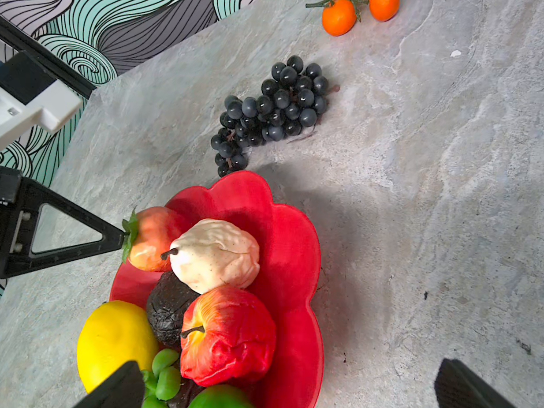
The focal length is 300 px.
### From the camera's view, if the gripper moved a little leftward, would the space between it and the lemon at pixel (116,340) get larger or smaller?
smaller

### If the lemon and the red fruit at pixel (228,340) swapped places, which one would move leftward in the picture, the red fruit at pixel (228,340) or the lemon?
the red fruit

